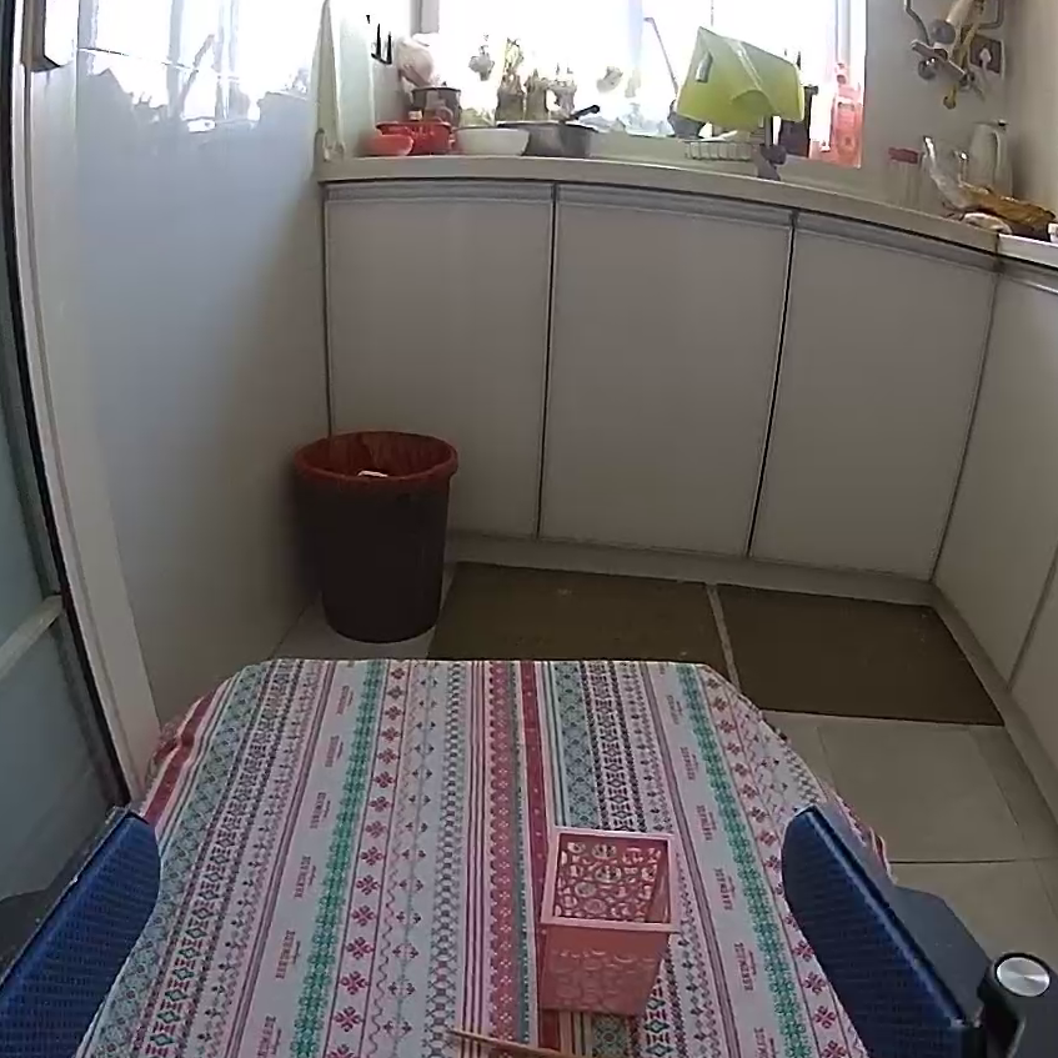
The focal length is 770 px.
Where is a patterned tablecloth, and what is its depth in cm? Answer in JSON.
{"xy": [351, 851], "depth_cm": 56.4}
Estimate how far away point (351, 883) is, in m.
0.536
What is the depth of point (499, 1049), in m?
0.420
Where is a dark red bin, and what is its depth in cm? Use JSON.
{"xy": [376, 532], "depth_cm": 118.7}
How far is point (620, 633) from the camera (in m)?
1.330
